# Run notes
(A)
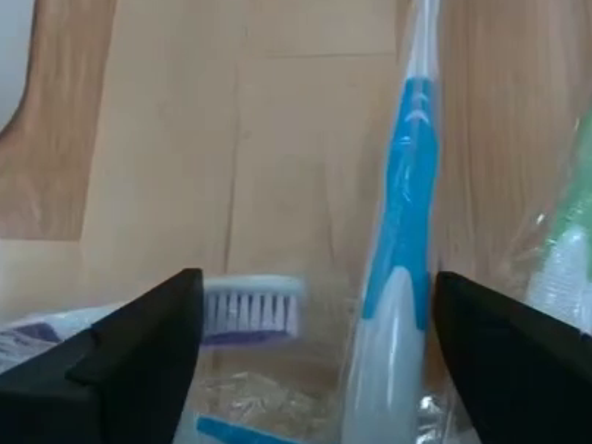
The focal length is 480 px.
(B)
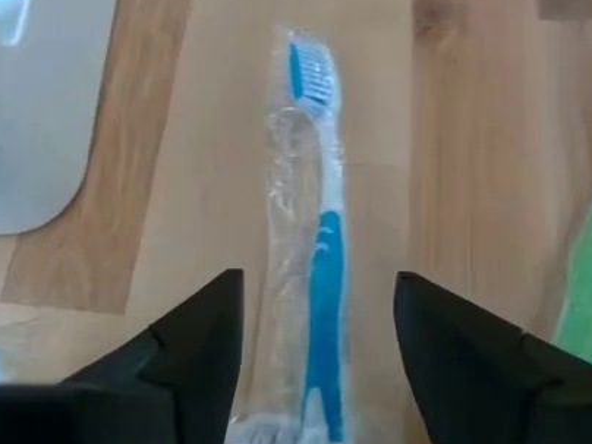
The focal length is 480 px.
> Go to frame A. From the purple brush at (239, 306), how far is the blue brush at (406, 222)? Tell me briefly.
Estimated: 0.046m.
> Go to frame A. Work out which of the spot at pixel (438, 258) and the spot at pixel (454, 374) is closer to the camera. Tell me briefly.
That's the spot at pixel (454, 374).
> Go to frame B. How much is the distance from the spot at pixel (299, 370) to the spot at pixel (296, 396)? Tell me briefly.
Around 0.007m, point to point.
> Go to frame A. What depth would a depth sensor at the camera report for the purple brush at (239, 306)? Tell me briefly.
Approximately 0.119m.
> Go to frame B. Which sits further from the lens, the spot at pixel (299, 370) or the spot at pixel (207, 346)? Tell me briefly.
The spot at pixel (299, 370) sits farther back.
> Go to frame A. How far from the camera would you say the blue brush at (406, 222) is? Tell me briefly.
Approximately 0.115m.
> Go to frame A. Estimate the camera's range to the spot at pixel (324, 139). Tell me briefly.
About 0.129m from the camera.
